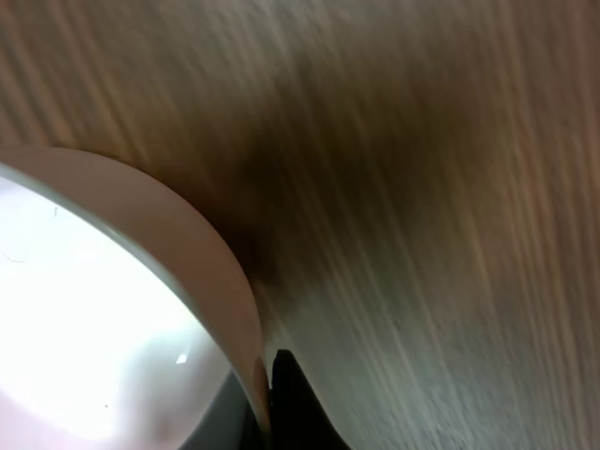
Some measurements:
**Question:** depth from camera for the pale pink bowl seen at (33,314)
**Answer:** 11.7 centimetres

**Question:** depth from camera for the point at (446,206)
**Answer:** 10.3 centimetres

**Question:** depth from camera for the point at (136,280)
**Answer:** 11.2 centimetres

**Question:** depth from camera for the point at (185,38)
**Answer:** 9.0 centimetres

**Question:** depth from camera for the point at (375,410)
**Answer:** 12.7 centimetres

